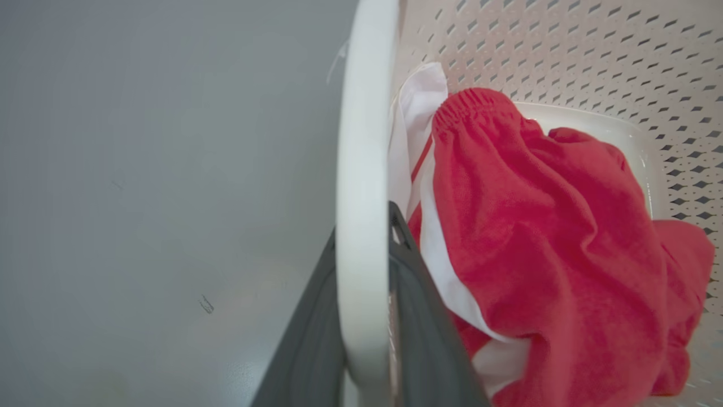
Operator: Camera-to-spot at pixel (328, 60) range?
Robot: About 40.7 centimeters.
Operator: Camera-to-spot at pixel (151, 207) range?
Robot: About 35.5 centimeters.
Operator: Camera-to-spot at pixel (118, 386) range?
Robot: About 31.1 centimeters.
Operator: Camera-to-spot at pixel (282, 60) range?
Robot: About 40.1 centimeters.
Operator: Camera-to-spot at pixel (149, 30) range?
Robot: About 39.1 centimeters.
Operator: Camera-to-spot at pixel (235, 17) range?
Robot: About 40.6 centimeters.
